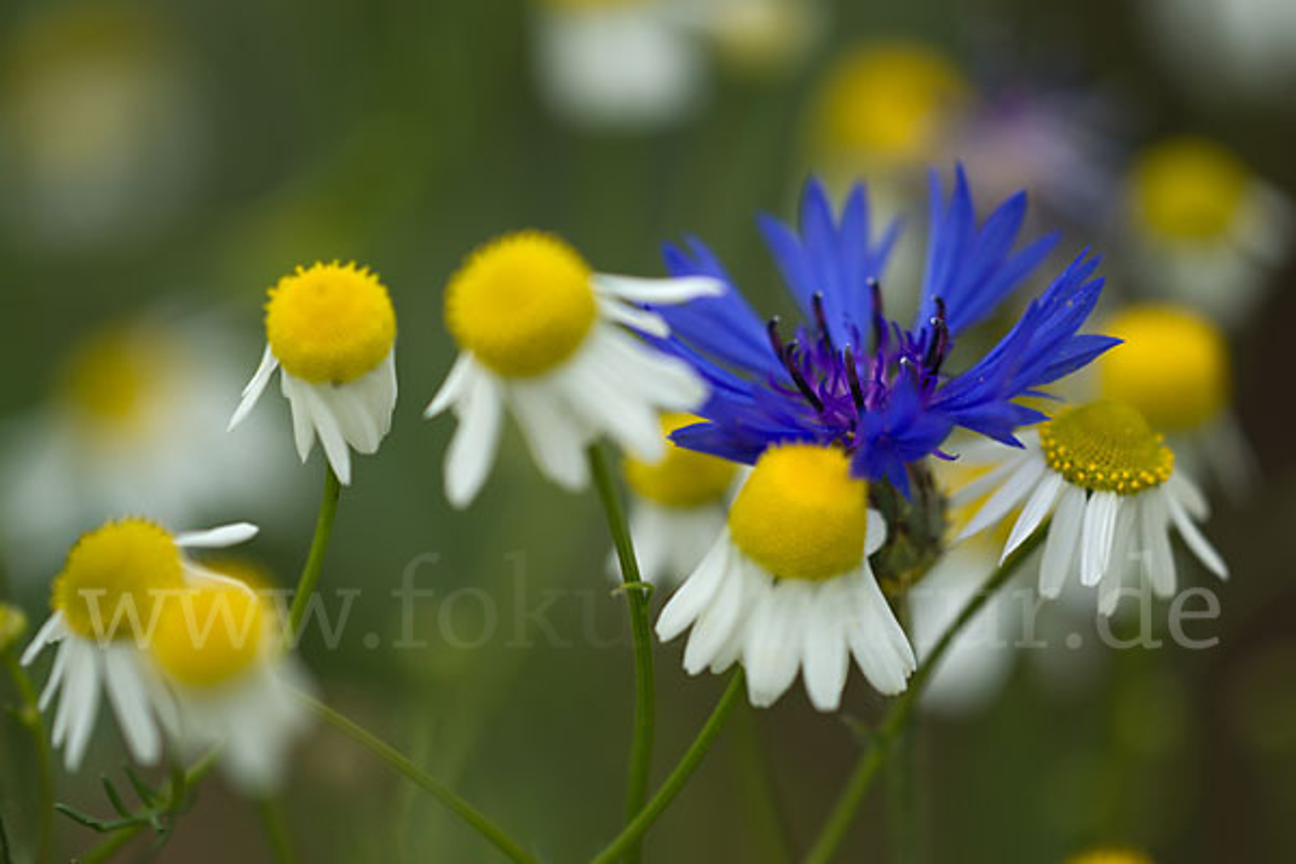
Prompt: Between the small daisy flower at <558, 359> and the blue cornflower at <875, 351>, which is further from where the shot was taken?
Response: The blue cornflower lies farther out.

Prompt: does the spot at pixel <225, 646> exceed 20 centimetres in distance from the camera
Response: no

Prompt: Say the depth of the yellow disc floret at <521, 303>. [centimeters]
Response: It's about 12.7 centimetres away.

